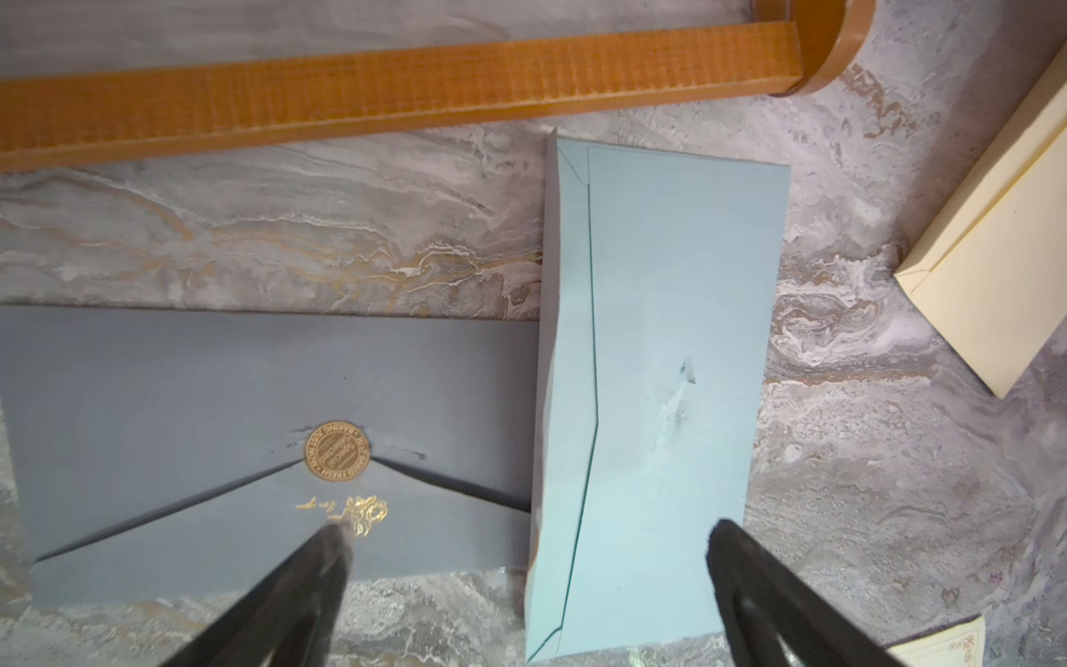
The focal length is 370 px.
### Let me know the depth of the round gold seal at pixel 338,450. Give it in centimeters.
15.4 centimeters

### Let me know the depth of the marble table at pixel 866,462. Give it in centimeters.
20.3 centimeters

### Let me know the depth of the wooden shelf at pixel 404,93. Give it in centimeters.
11.4 centimeters

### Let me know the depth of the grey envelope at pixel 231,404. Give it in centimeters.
14.5 centimeters

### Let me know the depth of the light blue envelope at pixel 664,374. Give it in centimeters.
17.3 centimeters

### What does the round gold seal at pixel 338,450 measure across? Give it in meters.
0.026 meters

